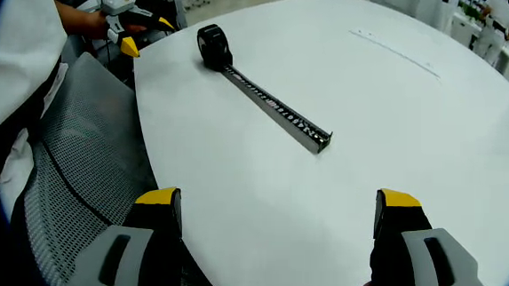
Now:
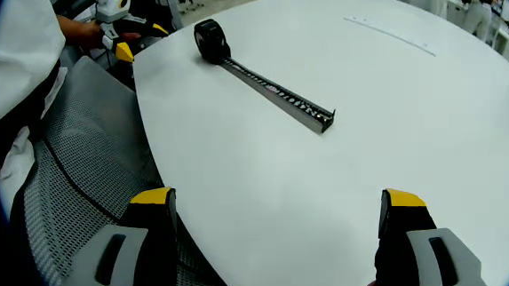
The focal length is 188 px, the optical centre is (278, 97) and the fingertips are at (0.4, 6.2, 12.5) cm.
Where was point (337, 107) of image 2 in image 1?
[333, 130]
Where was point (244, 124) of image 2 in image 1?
[242, 138]
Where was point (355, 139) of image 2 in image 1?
[350, 162]
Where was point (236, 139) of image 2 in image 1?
[233, 153]
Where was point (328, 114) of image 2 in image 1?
[325, 135]
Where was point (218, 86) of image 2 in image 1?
[219, 95]
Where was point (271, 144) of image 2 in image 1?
[267, 161]
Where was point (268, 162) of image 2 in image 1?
[263, 178]
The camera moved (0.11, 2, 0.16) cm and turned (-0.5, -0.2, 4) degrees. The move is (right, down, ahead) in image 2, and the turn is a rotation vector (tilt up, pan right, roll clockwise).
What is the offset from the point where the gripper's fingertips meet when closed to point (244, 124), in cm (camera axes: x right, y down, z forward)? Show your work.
In image 1: (242, 138)
Lens distortion: small
Without the rotation = (242, 138) rotated by (0.5, 0.2, -4) degrees = (246, 139)
Parallax in y = 139 - 124 = 15 px
Pixels from centre = 139 - 97 = 42 px
Depth = (focal length · move down - pixels from centre · move ahead) / parallax = (188 · 2 - 42 · 0.16) / 15 = (376 - 6.72) / 15 = 369.28 / 15 = 24.6 cm
Right of the camera = (x - centre x) · depth / focal length = (244 - 278) · 24.6 / 188 = -4.4 cm
Down from the camera = (y - centre y) · depth / focal length = (124 - 97) · 24.6 / 188 = 3.5 cm
Offset = (right, down, depth) - fingertips = (-4.4, 3.5, 24.6) - (0.4, 6.2, 12.5) = (-4.8, -2.7, 12.1) cm
Between the fingers? no
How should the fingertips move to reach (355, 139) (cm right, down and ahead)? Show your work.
In image 1: (350, 162)
Lens distortion: too large to triangulate
Depth by eye ≈ 20.2 cm
Right of the camera ≈ 8.9 cm
Down from the camera ≈ 4.9 cm
Offset = (right, down, depth) - fingertips = (8.9, 4.9, 20.2) - (0.4, 6.2, 12.5) = (8.5, -1.3, 7.7) cm
Between the fingers? no
